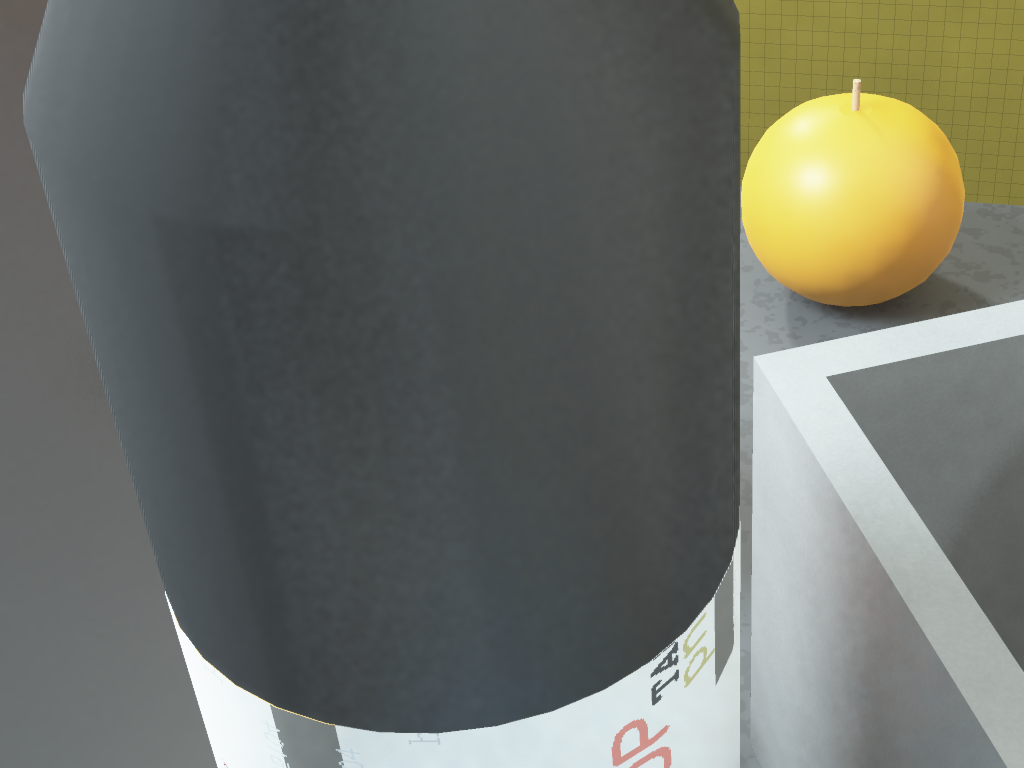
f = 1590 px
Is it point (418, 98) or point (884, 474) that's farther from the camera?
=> point (884, 474)
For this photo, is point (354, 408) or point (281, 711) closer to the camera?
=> point (354, 408)
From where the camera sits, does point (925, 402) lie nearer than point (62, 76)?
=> No
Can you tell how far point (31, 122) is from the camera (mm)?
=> 183
